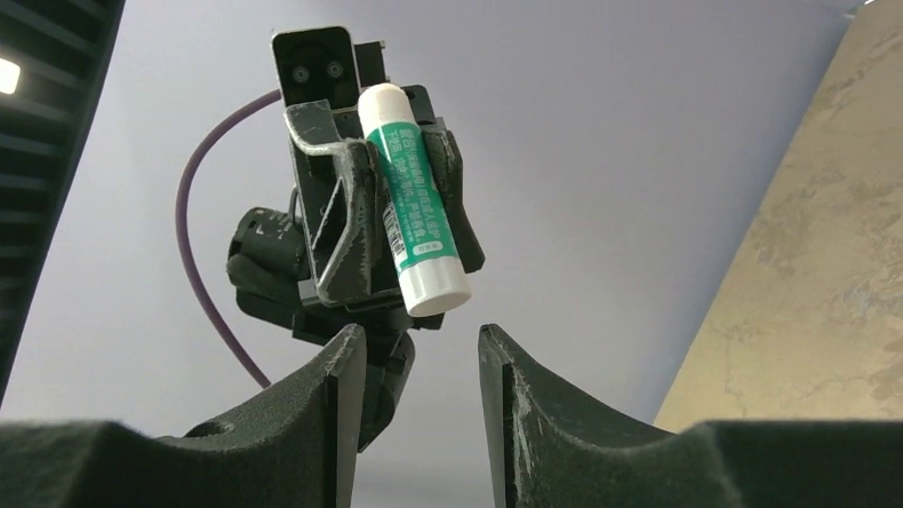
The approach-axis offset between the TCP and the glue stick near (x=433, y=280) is 1.4 centimetres.
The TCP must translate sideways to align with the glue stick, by 0.4 centimetres to the right.
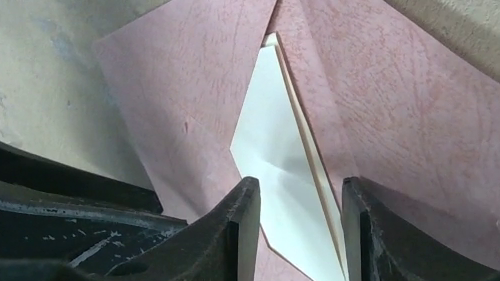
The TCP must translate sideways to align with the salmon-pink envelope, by 5.4 centimetres to the right.
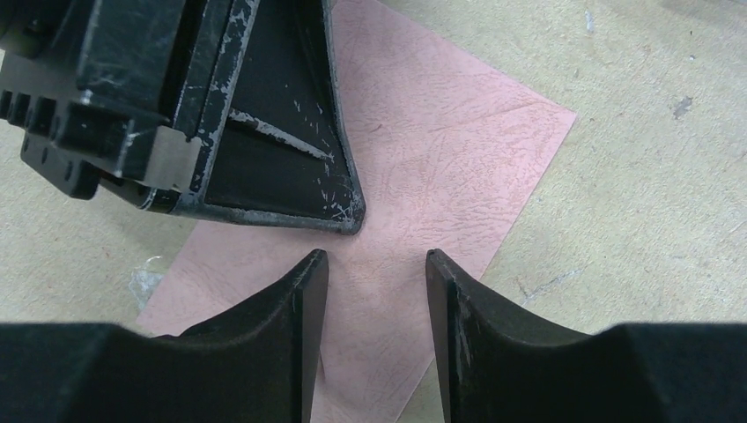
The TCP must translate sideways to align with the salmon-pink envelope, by 3.3 centimetres to the right.
